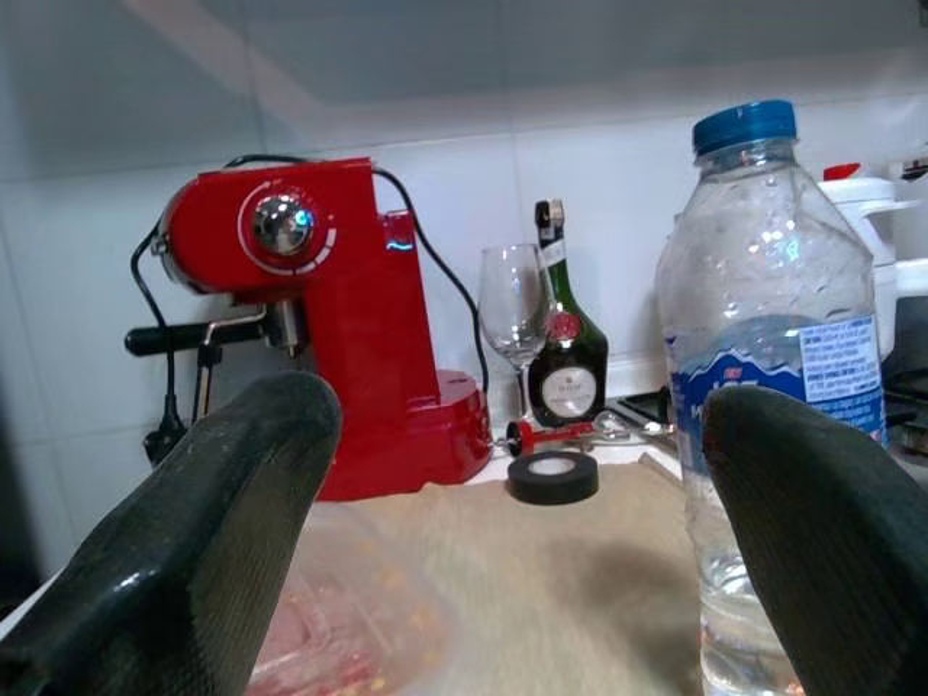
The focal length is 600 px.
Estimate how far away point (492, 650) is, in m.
0.273
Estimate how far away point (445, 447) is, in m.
0.501
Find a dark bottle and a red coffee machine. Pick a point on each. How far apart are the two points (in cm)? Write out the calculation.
Dark bottle: pixel (569, 369), depth: about 60.2 cm
Red coffee machine: pixel (295, 239), depth: about 46.8 cm
Offset across the image: about 26.1 cm
Depth offset = 60.2 - 46.8 = 13.4 cm
Total distance = sqrt(offset across the image^2 + depth offset^2) = sqrt(26.1^2 + 13.4^2) = 29.3 cm
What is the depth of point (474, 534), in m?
0.400
